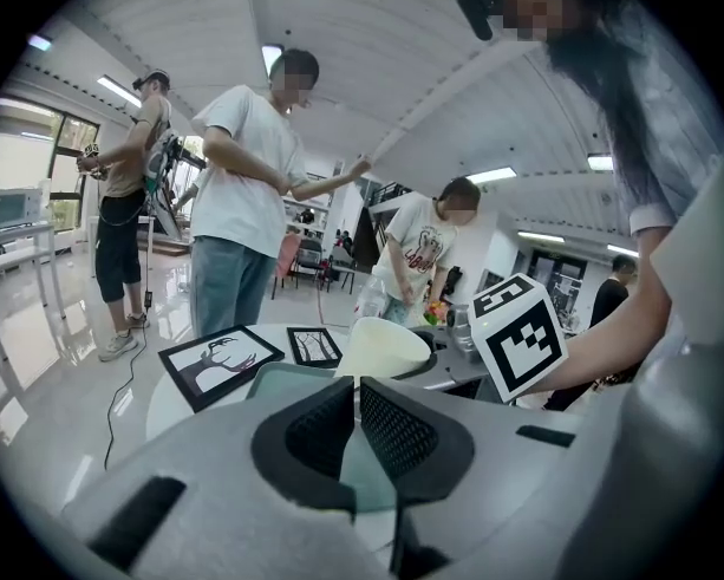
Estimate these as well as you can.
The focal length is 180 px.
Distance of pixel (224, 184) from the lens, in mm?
406 millimetres
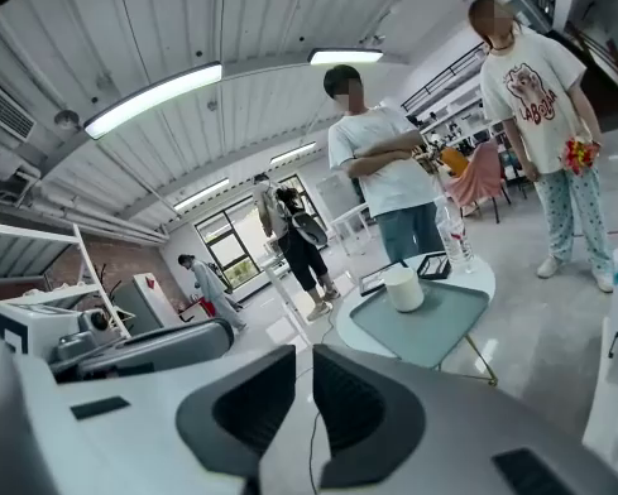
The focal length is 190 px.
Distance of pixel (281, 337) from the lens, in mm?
2121 millimetres
